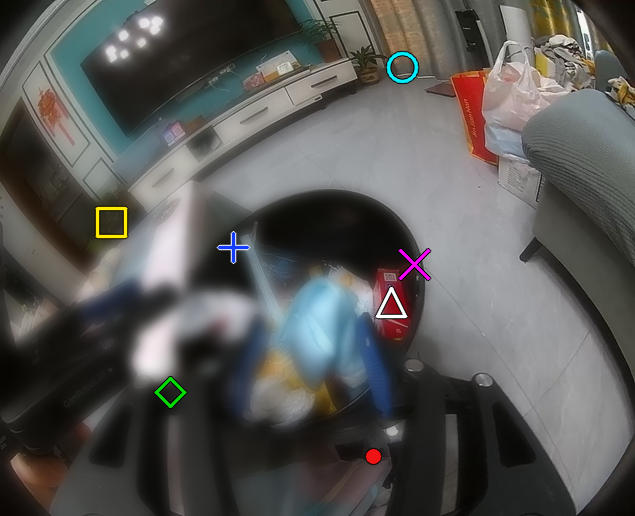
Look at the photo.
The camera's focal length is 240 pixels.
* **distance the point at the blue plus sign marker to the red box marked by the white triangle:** 173 mm
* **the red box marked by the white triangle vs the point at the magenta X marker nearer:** The point at the magenta X marker
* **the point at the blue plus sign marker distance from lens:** 259 mm
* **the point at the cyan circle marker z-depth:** 1667 mm
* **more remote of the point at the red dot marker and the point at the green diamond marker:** The point at the red dot marker
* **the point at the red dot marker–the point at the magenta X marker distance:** 352 mm
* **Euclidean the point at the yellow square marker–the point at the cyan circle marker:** 2990 mm
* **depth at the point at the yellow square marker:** 1570 mm
